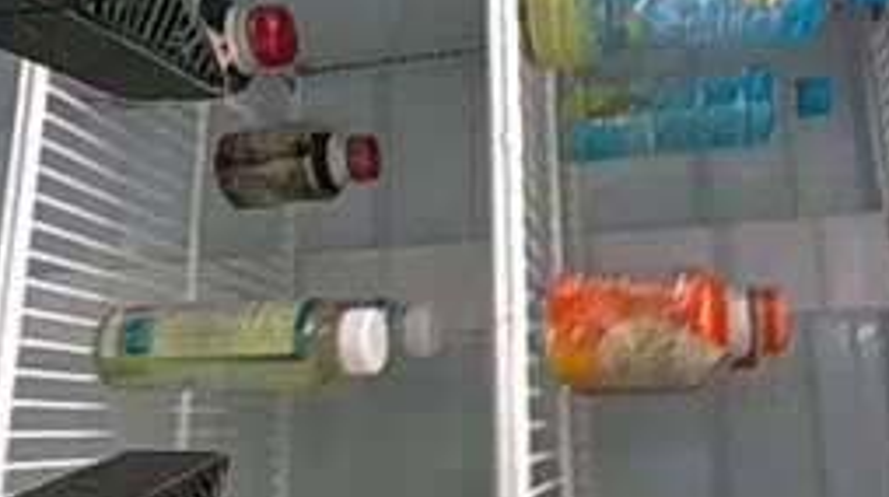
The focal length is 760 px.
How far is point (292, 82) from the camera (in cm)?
78.4
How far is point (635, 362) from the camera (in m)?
0.408
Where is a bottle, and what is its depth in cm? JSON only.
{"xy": [292, 344], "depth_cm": 44.9}
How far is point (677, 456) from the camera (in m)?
0.670
